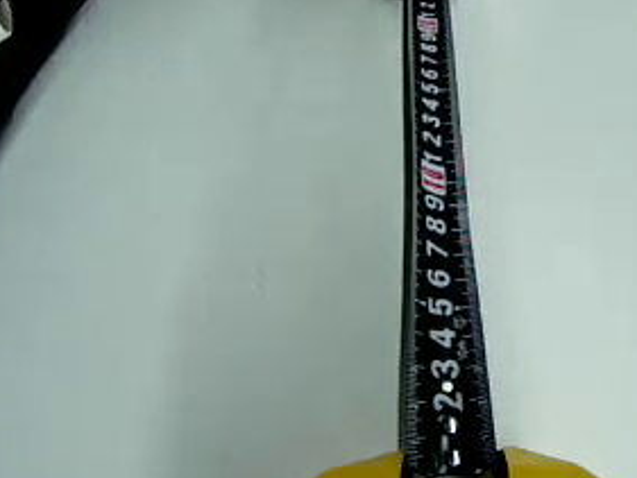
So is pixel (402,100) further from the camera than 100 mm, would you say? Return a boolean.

True

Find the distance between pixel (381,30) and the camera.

About 235 mm.

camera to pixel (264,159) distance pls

About 202 mm.

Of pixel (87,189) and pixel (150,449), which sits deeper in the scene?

Pixel (87,189).

